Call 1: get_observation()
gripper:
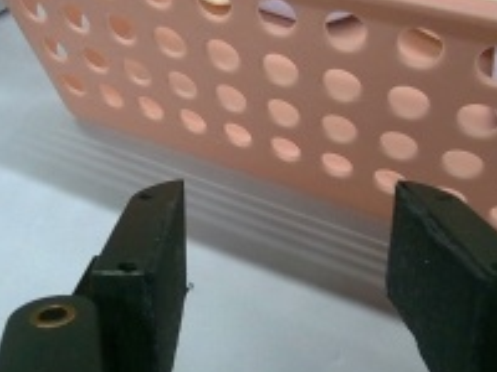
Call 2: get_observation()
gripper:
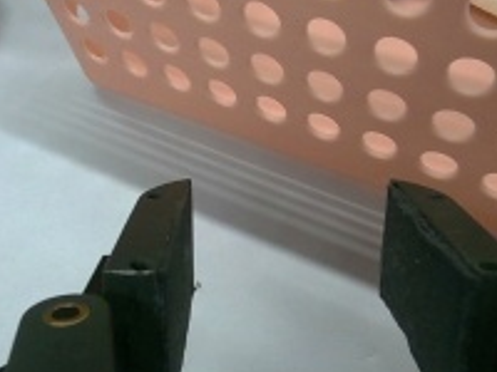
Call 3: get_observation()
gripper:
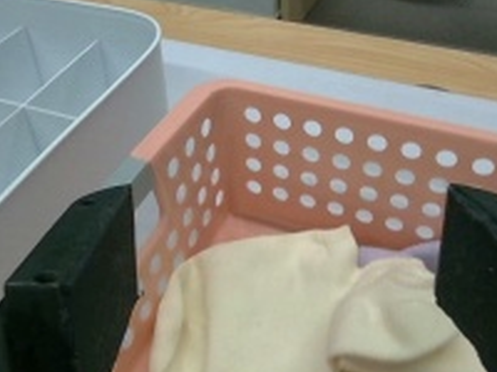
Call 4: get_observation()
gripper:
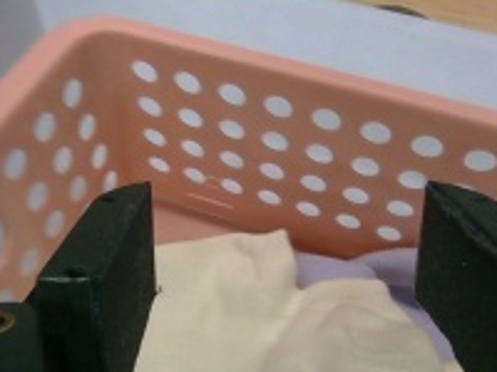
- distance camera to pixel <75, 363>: 71 millimeters.
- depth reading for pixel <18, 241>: 161 millimeters.
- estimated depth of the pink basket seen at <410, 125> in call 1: 122 millimeters.
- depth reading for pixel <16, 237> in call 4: 160 millimeters.
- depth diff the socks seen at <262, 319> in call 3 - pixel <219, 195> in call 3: -51 millimeters.
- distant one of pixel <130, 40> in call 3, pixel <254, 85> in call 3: Pixel <130, 40> in call 3.
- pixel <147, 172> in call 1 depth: 180 millimeters.
